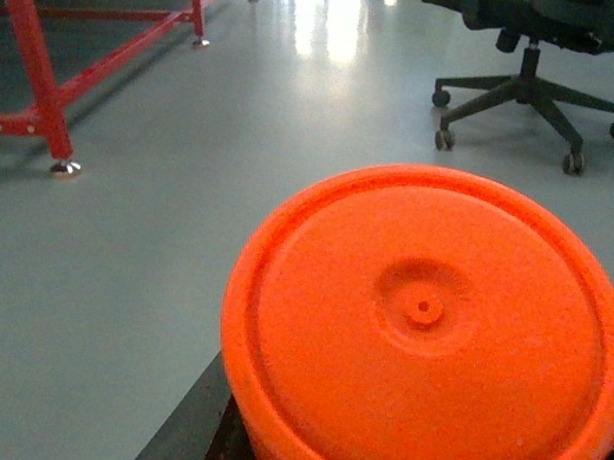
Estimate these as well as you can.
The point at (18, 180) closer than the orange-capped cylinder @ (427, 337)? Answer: no
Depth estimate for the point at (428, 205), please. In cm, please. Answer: 6.9 cm
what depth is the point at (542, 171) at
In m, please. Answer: 1.502 m
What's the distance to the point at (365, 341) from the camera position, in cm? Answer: 6.3 cm
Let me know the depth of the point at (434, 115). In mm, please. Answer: 1873 mm
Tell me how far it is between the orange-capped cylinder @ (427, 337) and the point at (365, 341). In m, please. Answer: 0.007 m
